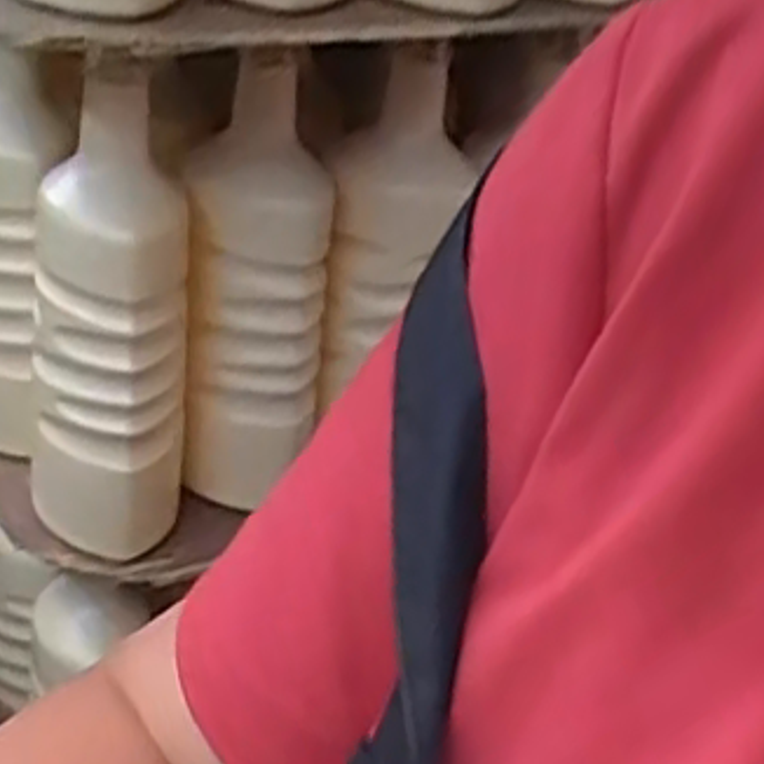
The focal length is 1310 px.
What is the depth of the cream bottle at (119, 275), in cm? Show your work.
Opposite edges: (112, 53), (102, 560)
Real size ~ 23.9 cm
Size in pixels = sqrt((112 - 102)**2 + (560 - 53)**2) = 507 px
Distance from the camera = focal length * real size / size in pixels = 1310 * 23.9 / 507 = 61.8 cm
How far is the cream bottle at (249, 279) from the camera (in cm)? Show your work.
Opposite edges: (258, 48), (258, 505)
Real size ~ 22.4 cm
Size in pixels = 505 - 48 = 457 px
Distance from the camera = focal length * real size / size in pixels = 1310 * 22.4 / 457 = 64.2 cm
